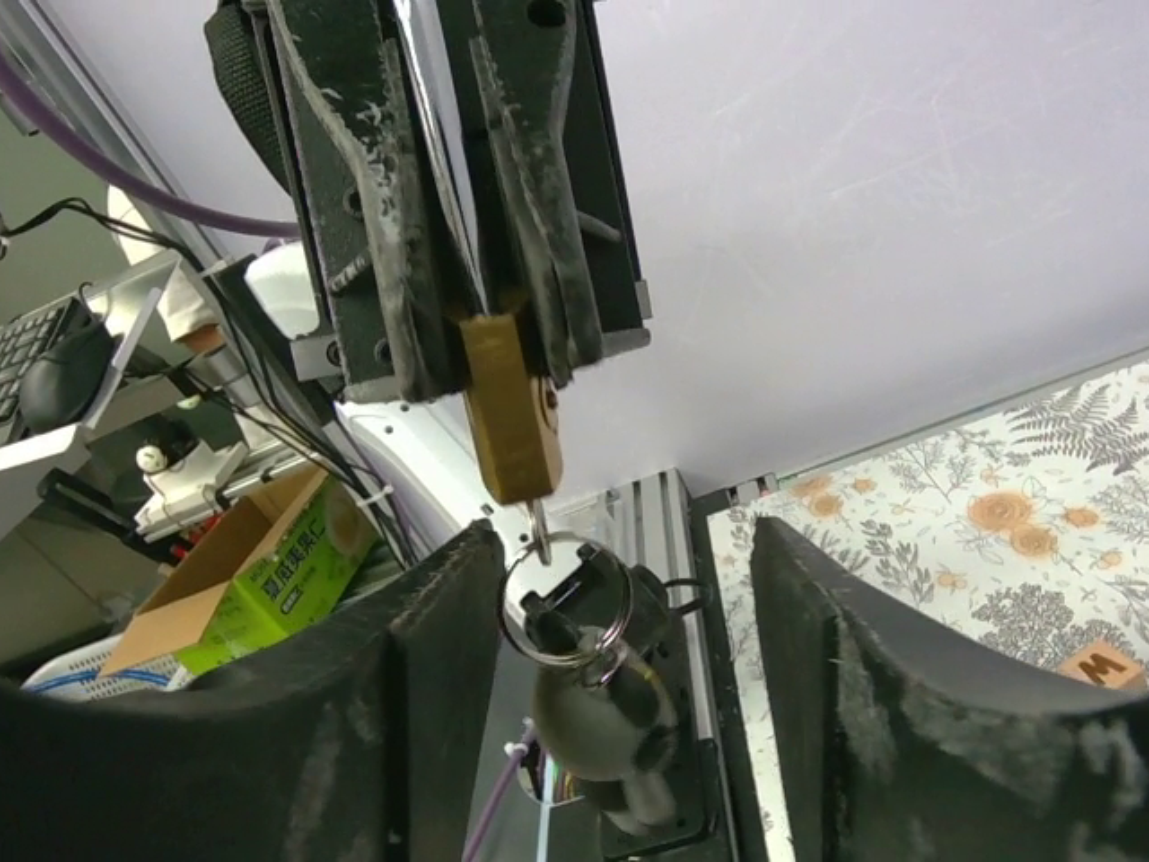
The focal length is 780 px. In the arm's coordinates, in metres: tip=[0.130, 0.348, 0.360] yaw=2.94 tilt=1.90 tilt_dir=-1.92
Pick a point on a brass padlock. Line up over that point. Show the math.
Brass padlock: at (512, 422)
Where the gripper would land: (626, 535)
Gap right in the picture ≈ 0.003 m
Gap up in the picture ≈ -0.030 m, after correcting for the viewing angle (in raw pixels, the point is above the landing spot)
Picture right, in the arm's axes = (cos(yaw), sin(yaw)) = (cos(2.94), sin(2.94)) = (-0.980, 0.200)
Picture up, in the arm's axes = (-sin(yaw), cos(yaw)) = (-0.200, -0.980)
Move = gap right × picture right + gap up × picture up = 0.003 × (-0.980, 0.200) + (-0.030) × (-0.200, -0.980) = (0.003, 0.030) m
Target = tip + move = (0.130, 0.348) + (0.003, 0.030) = (0.133, 0.378) m
Length of the move = √(0.003² + 0.030²) = 0.030 m
Lined up before moving (within 0.02 m)? 0.030 ≥ 0.02, so no
